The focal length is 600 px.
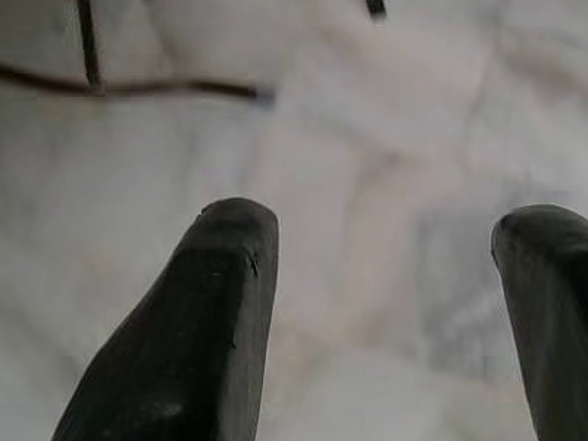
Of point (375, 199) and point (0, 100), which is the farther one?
point (0, 100)

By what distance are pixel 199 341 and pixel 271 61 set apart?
2.735 feet

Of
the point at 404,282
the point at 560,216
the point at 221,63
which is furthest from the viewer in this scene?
the point at 221,63

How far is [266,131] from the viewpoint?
83.2 centimetres

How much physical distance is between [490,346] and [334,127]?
13.71 inches

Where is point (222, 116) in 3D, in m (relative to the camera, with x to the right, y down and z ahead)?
(-0.101, -0.149, 0.857)

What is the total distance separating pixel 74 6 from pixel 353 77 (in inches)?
19.75

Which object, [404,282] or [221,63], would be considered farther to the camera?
[221,63]

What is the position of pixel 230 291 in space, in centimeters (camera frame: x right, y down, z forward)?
(-0.7, 0.8, 6.8)

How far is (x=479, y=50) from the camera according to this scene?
0.775 meters

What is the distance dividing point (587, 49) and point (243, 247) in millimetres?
803

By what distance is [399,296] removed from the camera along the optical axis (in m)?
0.709

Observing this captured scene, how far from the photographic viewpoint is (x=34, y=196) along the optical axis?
2.998 ft

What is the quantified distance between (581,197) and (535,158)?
7.3cm

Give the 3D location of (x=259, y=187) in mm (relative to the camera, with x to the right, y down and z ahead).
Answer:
(-45, -46, 813)

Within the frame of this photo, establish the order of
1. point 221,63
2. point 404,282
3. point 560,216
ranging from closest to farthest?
point 560,216 → point 404,282 → point 221,63

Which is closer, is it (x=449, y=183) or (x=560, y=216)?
(x=560, y=216)

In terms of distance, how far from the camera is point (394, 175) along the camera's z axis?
29.83 inches

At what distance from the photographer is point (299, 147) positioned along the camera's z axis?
0.813m

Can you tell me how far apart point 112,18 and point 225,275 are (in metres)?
0.993

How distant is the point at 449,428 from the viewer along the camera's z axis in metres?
0.651

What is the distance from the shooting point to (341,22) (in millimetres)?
843

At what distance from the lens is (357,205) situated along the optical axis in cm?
76.1
